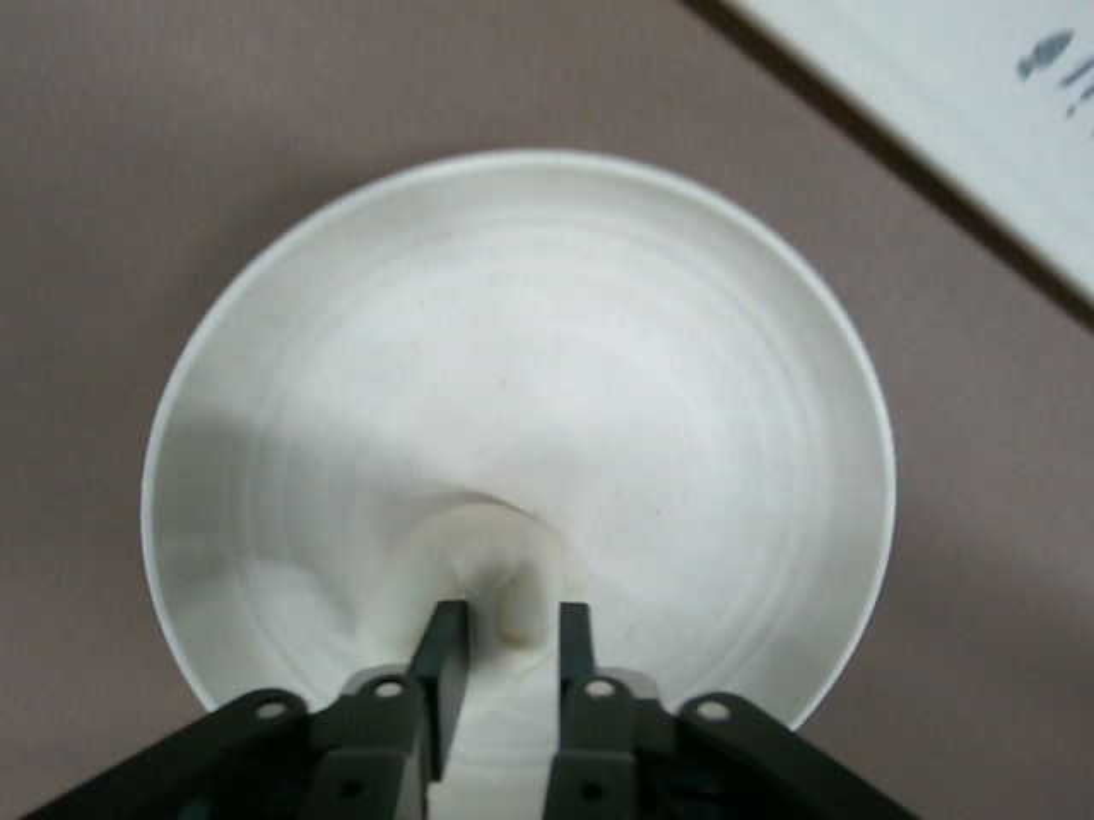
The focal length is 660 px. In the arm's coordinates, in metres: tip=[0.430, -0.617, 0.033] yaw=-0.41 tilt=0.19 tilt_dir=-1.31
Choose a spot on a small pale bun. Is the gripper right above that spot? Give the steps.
Small pale bun: at (513, 585)
Spot straight below the gripper: (510, 661)
Error right in the image ≈ 0.002 m
Error up in the image ≈ 0.015 m
Image right, in the arm's axes = (cos(yaw), sin(yaw)) = (cos(-0.41), sin(-0.41)) = (0.917, -0.399)
Image up, in the arm's axes = (-sin(yaw), cos(yaw)) = (0.399, 0.917)
Move = error right × image right + error up × image up = 0.002 × (0.917, -0.399) + 0.015 × (0.399, 0.917) = (0.008, 0.013) m
New position = tip + move = (0.430, -0.617) + (0.008, 0.013) = (0.438, -0.604) m
Length of the move = √(0.008² + 0.013²) = 0.015 m
Lined up (within 0.02 m)? 0.015 < 0.02, so yes
